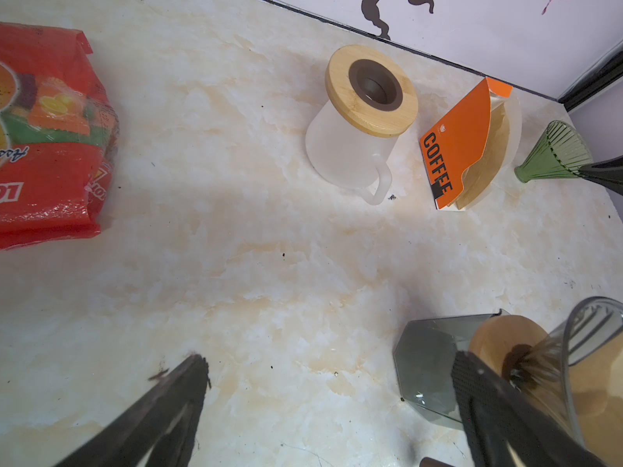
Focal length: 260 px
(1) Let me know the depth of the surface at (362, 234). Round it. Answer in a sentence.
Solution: In this image, the depth of the surface at (362, 234) is roughly 30 centimetres.
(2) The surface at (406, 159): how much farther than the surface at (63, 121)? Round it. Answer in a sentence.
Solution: Measured from the camera, the surface at (406, 159) sits behind the surface at (63, 121) by 16 centimetres.
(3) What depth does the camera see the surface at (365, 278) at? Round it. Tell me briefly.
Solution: The scene depth at the surface at (365, 278) is 29 centimetres.
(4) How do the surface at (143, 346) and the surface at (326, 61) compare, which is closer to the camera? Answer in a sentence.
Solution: In the comparison between the surface at (143, 346) and the surface at (326, 61), the closer to the camera is the surface at (143, 346).
